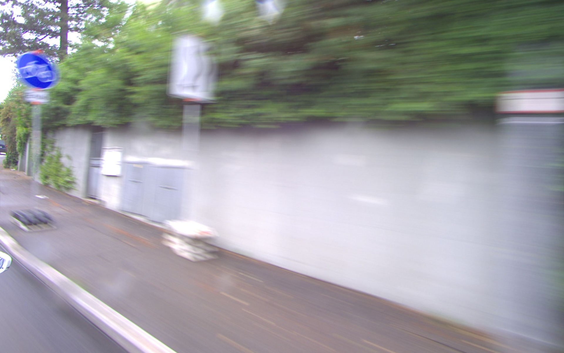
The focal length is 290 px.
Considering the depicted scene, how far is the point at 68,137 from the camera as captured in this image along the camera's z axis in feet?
32.9

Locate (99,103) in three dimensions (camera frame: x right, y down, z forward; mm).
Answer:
(-4154, -1764, 6542)

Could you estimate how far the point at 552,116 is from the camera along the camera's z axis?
2.74 meters

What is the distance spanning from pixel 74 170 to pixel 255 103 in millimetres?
7956

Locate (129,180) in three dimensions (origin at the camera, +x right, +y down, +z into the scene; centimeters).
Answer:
(-383, -11, 723)

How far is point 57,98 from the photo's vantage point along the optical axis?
30.7 ft

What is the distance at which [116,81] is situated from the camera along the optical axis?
5941mm

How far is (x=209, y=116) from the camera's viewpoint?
207 inches

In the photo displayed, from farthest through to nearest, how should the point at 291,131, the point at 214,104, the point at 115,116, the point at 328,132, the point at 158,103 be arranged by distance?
the point at 115,116
the point at 158,103
the point at 214,104
the point at 291,131
the point at 328,132

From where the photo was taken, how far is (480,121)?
3201 millimetres

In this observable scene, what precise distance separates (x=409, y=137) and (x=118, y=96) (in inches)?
249

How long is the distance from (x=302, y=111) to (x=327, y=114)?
42 centimetres

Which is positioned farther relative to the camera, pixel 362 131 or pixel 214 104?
pixel 214 104

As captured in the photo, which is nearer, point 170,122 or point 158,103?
point 170,122

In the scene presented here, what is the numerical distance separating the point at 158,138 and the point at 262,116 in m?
3.24

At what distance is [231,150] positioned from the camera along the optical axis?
17.2ft

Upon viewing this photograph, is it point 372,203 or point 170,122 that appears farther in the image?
point 170,122

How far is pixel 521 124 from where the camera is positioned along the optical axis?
3.04 metres

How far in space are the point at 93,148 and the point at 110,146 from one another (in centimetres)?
146

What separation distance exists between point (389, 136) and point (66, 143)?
10.9 m

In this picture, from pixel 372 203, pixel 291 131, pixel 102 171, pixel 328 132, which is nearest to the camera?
pixel 372 203

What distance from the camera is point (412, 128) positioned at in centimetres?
360

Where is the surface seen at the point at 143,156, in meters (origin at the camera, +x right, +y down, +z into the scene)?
(-3.32, -0.63, 6.89)
